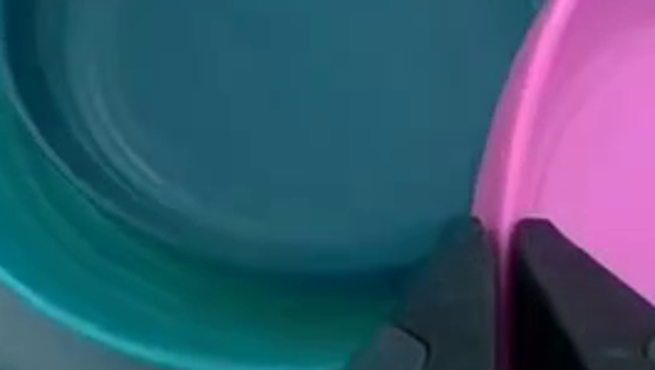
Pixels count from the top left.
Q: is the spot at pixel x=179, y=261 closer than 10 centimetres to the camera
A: nope
